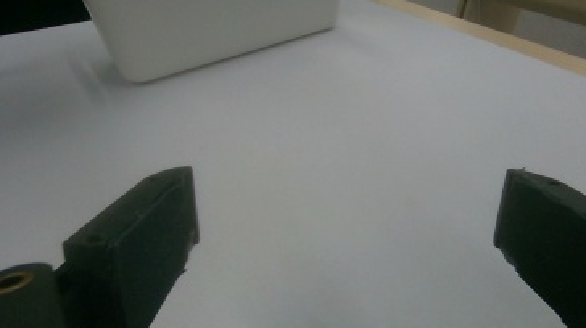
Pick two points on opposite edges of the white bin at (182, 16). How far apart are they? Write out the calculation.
Actual span ≈ 25.7 cm
Edges: (95, 24), (334, 24)
Span in pixels = 334 - 95 = 239 px
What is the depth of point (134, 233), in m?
0.063
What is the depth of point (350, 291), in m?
0.186
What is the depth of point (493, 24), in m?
1.889
